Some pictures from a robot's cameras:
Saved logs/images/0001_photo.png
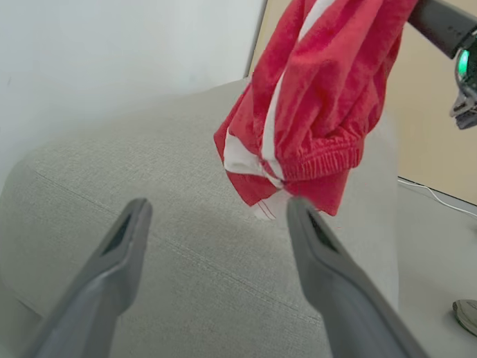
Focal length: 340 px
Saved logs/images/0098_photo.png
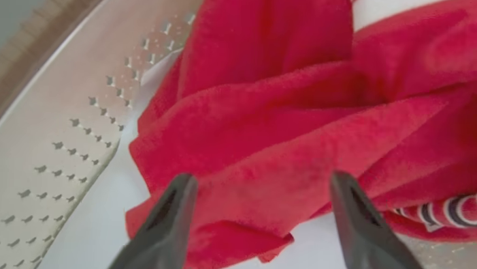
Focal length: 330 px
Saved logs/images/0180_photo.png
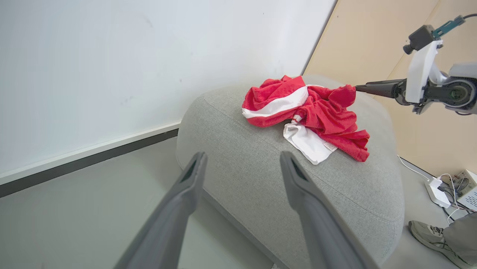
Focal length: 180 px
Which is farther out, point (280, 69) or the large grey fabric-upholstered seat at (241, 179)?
point (280, 69)
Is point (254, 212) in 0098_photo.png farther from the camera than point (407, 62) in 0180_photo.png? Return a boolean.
false
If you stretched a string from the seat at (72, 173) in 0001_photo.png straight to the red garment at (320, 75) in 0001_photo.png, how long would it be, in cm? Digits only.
36.6
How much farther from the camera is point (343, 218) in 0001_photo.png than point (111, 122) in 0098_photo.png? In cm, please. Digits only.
26.9
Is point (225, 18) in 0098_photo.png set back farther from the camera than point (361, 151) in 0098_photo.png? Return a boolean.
true
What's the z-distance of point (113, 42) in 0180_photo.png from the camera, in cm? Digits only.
44.5
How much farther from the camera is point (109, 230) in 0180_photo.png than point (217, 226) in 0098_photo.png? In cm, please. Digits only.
31.4
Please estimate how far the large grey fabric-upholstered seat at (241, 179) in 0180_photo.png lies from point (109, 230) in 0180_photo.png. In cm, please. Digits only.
36.8
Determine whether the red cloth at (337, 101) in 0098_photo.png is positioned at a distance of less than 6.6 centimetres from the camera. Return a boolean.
false
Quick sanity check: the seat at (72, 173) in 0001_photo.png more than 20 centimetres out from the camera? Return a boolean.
true
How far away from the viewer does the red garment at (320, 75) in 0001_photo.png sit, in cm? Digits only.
20.3
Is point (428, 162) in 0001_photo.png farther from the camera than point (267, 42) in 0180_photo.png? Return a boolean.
true
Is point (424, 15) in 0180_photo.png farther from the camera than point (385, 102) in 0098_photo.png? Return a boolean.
true
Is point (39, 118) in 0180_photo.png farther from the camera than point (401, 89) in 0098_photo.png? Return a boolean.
true
